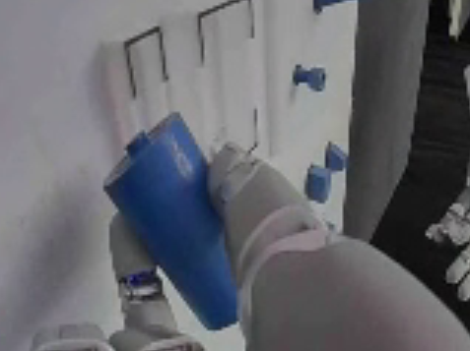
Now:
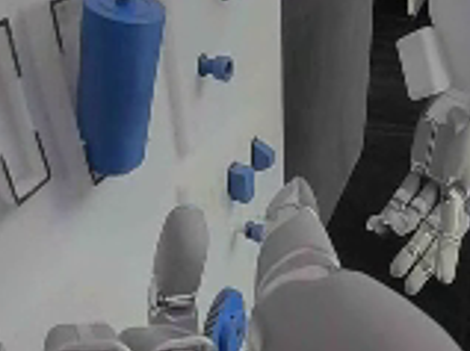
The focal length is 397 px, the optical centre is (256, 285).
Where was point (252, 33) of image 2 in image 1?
[333, 45]
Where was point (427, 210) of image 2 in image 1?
out of view
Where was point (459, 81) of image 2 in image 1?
out of view
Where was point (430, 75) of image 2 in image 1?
out of view
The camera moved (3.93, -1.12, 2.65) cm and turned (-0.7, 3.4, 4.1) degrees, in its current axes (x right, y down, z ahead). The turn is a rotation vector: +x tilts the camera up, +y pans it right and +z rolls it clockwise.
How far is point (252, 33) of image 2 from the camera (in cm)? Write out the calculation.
Match in image 1: (333, 45)
Lens distortion: too large to triangulate
Depth by eye: about 28.2 cm
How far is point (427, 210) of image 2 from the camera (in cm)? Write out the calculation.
Match in image 1: out of view, so can't triangulate
Depth by eye: about 37.6 cm
